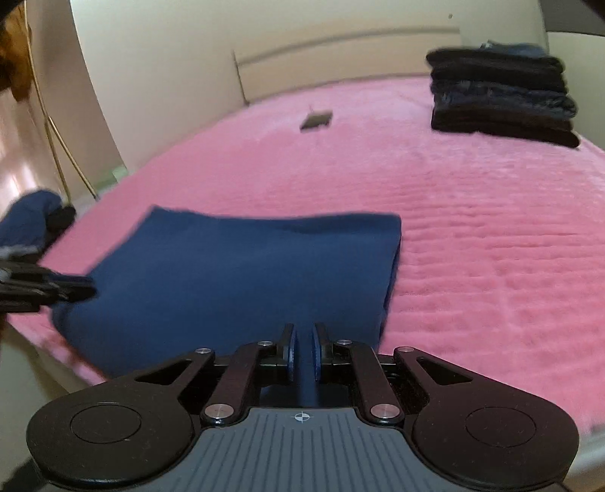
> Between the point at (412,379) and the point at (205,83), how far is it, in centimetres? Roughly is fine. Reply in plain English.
The vector from the point at (205,83) to the point at (412,379) has a length of 163 centimetres.
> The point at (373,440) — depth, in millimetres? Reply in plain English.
The distance between the lens and the point at (373,440) is 45 millimetres.
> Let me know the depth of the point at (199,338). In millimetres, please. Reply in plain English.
The point at (199,338) is at a depth of 156 millimetres.
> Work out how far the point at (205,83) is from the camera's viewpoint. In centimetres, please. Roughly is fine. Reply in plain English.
The point at (205,83) appears at a camera distance of 125 centimetres.
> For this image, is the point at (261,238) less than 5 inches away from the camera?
No
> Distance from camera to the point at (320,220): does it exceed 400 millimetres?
No
